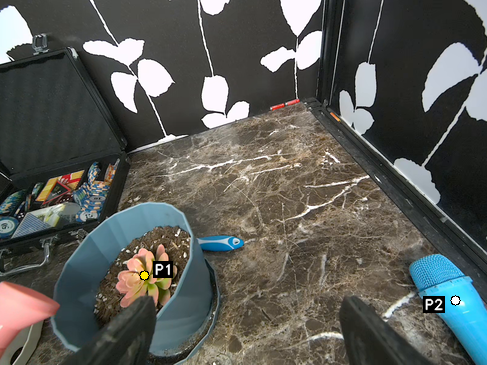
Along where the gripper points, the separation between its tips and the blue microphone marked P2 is 7.5 cm.
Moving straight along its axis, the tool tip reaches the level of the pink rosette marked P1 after 8.8 cm.
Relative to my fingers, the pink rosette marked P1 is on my left.
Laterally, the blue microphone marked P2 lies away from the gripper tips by 21.0 cm right.
